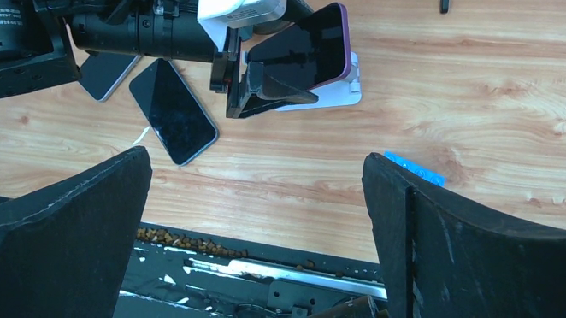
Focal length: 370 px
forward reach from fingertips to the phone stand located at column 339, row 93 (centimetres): 21
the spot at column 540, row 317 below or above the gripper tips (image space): below
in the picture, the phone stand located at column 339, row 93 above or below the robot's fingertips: above
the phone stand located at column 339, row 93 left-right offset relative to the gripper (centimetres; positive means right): 9
